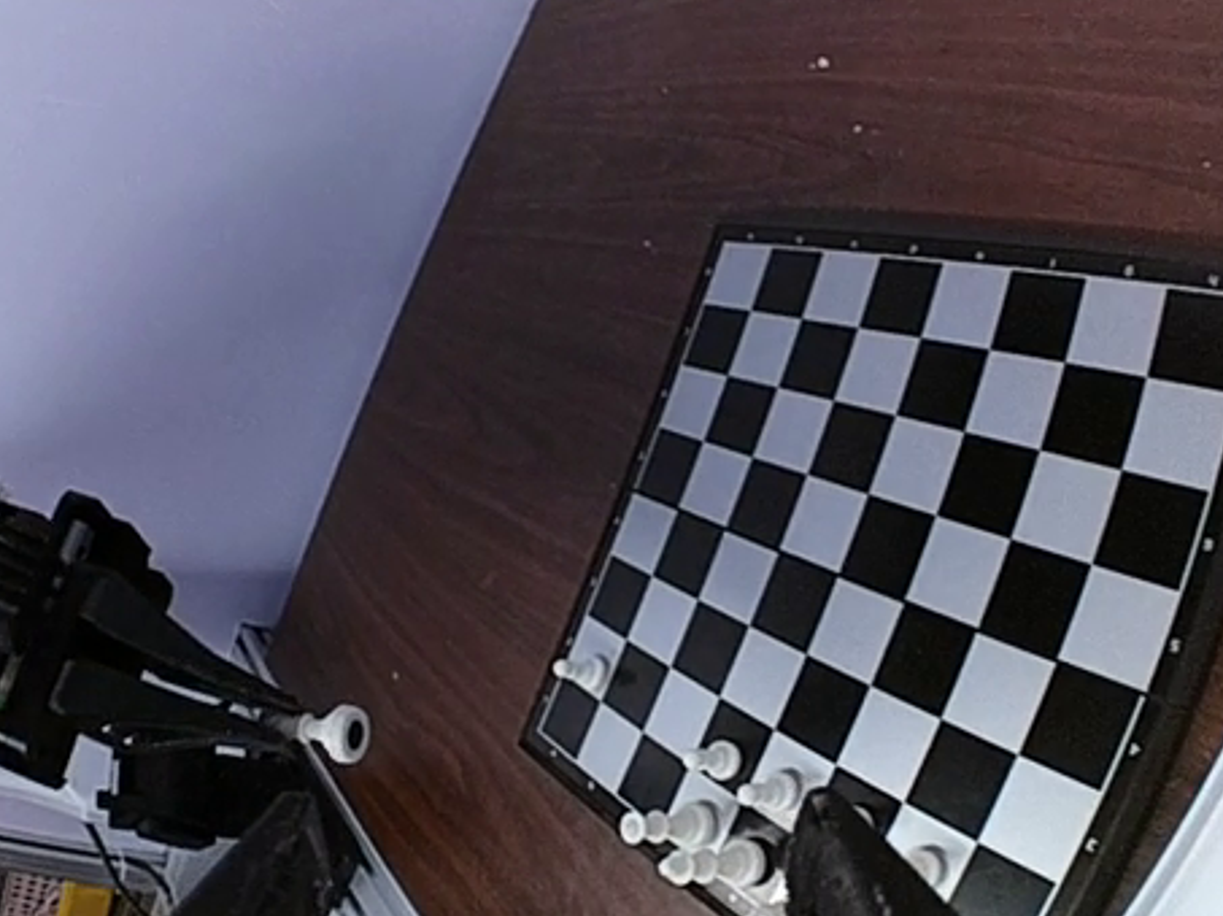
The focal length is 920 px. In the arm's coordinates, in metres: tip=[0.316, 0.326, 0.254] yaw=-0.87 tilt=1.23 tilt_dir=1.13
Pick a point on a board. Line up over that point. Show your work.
Board: at (921, 555)
Where the gripper would land: (1136, 812)
Offset right in the image ≈ -0.054 m
Offset up in the image ≈ 0.106 m
Image right, in the arm's axes = (cos(yaw), sin(yaw)) = (cos(-0.87), sin(-0.87)) = (0.645, -0.764)
Image up, in the arm's axes = (-sin(yaw), cos(yaw)) = (0.764, 0.645)
Move = offset right · image right + offset up · image up = -0.054 · (0.645, -0.764) + 0.106 · (0.764, 0.645) = (0.046, 0.110) m
New position = tip + move = (0.316, 0.326) + (0.046, 0.110) = (0.362, 0.436) m
Length of the move = √(0.046² + 0.110²) = 0.119 m
Lined up before the move (within 0.02 m)? 0.119 ≥ 0.02, so no
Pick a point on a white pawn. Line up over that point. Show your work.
White pawn: at (719, 763)
Where the gripper would land: (1136, 812)
Offset right in the image ≈ -0.152 m
Offset up in the image ≈ 0.051 m
Image right, in the arm's axes = (cos(yaw), sin(yaw)) = (cos(-0.87), sin(-0.87)) = (0.645, -0.764)
Image up, in the arm's axes = (-sin(yaw), cos(yaw)) = (0.764, 0.645)
Move = offset right · image right + offset up · image up = -0.152 · (0.645, -0.764) + 0.051 · (0.764, 0.645) = (-0.059, 0.149) m
New position = tip + move = (0.316, 0.326) + (-0.059, 0.149) = (0.257, 0.475) m
Length of the move = √((-0.059)² + 0.149²) = 0.160 m
Lined up before the move (within 0.02 m)? 0.160 ≥ 0.02, so no
